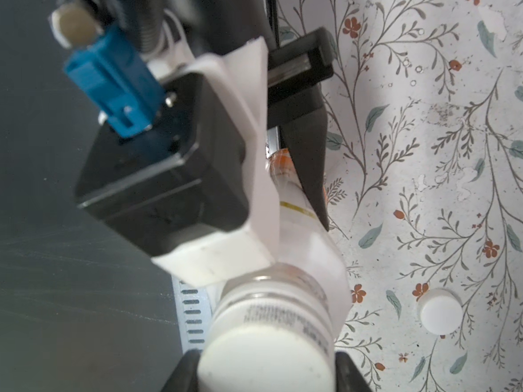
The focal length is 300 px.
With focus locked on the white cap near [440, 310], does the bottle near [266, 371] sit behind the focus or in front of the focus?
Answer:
in front of the focus
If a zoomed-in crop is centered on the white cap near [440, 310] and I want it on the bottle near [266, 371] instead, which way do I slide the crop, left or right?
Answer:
left
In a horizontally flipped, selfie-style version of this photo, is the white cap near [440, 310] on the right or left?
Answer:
left
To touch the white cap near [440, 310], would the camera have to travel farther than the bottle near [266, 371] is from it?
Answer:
yes
